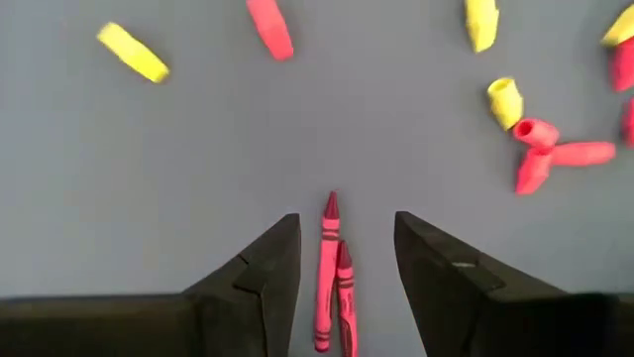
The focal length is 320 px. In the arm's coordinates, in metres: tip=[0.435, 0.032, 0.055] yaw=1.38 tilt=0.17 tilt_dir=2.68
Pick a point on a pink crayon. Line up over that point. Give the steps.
Pink crayon: at (344, 262)
Going straight down, the gripper lands at: (332, 195)
Error right in the picture ≈ 0.006 m
Error up in the picture ≈ -0.036 m
Picture right, in the arm's axes = (cos(yaw), sin(yaw)) = (cos(1.38), sin(1.38)) = (0.190, 0.982)
Picture up, in the arm's axes = (-sin(yaw), cos(yaw)) = (-0.982, 0.190)
Move = error right · picture right + error up · picture up = 0.006 · (0.190, 0.982) + (-0.036) · (-0.982, 0.190) = (0.036, -0.001) m
Goal = tip + move = (0.435, 0.032) + (0.036, -0.001) = (0.471, 0.031) m
Length of the move = √(0.036² + (-0.001)²) = 0.036 m
Already lined up (within 0.02 m)? 0.036 ≥ 0.02, so no
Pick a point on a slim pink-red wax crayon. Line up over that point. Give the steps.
Slim pink-red wax crayon: at (331, 213)
Going straight down, the gripper lands at: (332, 195)
Error right in the picture ≈ -0.001 m
Error up in the picture ≈ -0.008 m
Picture right, in the arm's axes = (cos(yaw), sin(yaw)) = (cos(1.38), sin(1.38)) = (0.190, 0.982)
Picture up, in the arm's axes = (-sin(yaw), cos(yaw)) = (-0.982, 0.190)
Move = error right · picture right + error up · picture up = -0.001 · (0.190, 0.982) + (-0.008) · (-0.982, 0.190) = (0.008, -0.003) m
Goal = tip + move = (0.435, 0.032) + (0.008, -0.003) = (0.443, 0.029) m
Length of the move = √(0.008² + (-0.003)²) = 0.009 m
Already lined up (within 0.02 m)? 0.009 < 0.02, so yes
